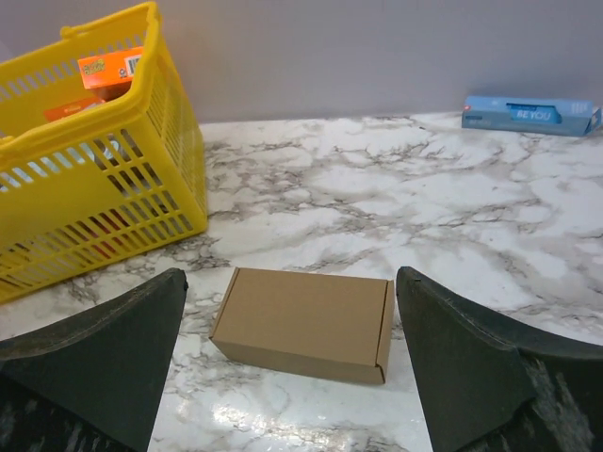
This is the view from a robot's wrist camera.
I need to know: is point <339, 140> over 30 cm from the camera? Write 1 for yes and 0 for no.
1

